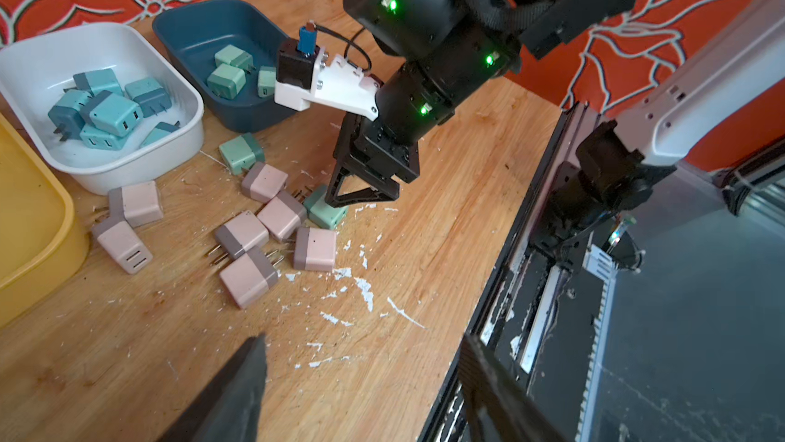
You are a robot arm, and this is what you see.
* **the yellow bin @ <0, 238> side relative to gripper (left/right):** left
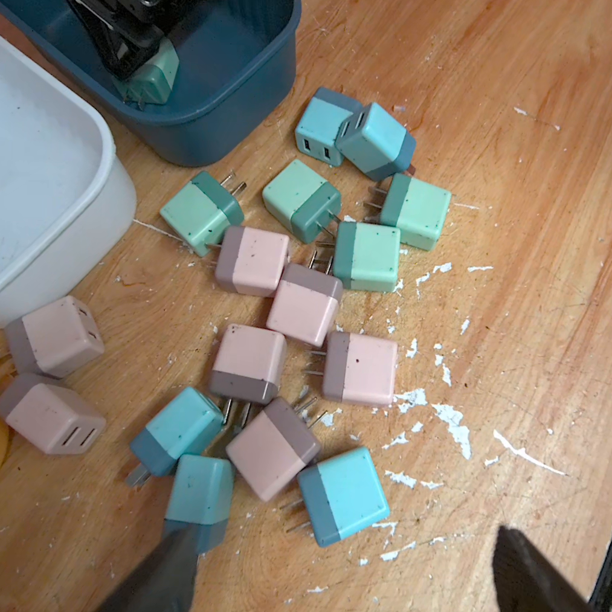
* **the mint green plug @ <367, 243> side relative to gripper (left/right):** right
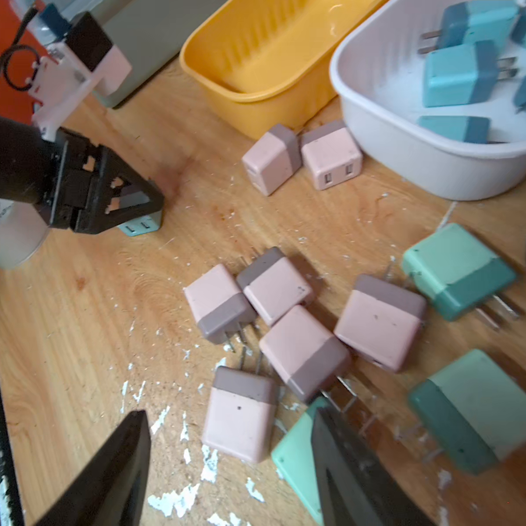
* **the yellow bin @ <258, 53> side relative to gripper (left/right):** right
